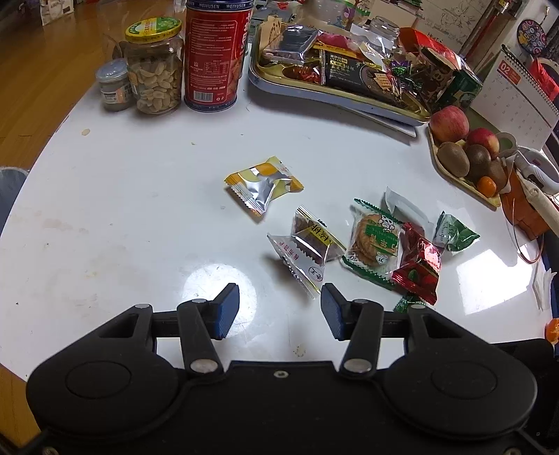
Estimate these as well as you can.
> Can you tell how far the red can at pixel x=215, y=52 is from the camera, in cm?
23.2cm
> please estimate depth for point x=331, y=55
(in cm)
30.1cm
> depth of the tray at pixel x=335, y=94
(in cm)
31.1cm
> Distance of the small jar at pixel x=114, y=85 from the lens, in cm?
24.3cm
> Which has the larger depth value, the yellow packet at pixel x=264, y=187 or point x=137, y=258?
The yellow packet at pixel x=264, y=187
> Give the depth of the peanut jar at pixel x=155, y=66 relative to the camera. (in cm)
22.5cm
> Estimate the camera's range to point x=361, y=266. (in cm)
24.4cm
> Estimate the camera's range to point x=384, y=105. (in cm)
32.5cm
